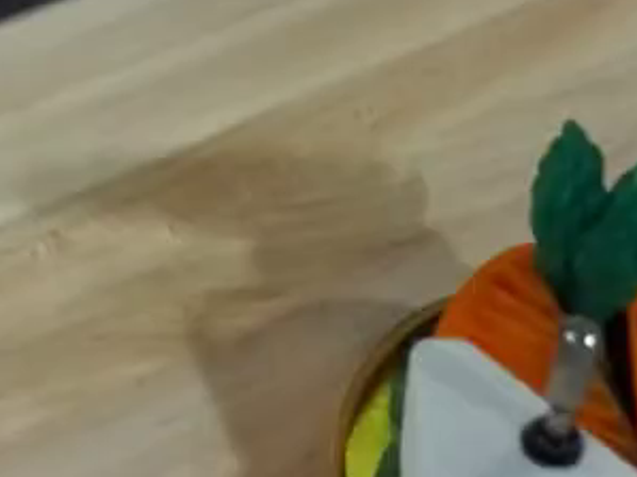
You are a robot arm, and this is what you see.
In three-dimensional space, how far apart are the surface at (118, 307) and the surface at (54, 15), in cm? 14.5 centimetres
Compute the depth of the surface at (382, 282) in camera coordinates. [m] 0.384 metres
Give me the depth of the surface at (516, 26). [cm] 41.7 centimetres
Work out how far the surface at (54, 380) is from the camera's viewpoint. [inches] 14.2 inches
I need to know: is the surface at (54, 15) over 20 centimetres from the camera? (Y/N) Y
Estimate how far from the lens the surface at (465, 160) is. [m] 0.401 metres
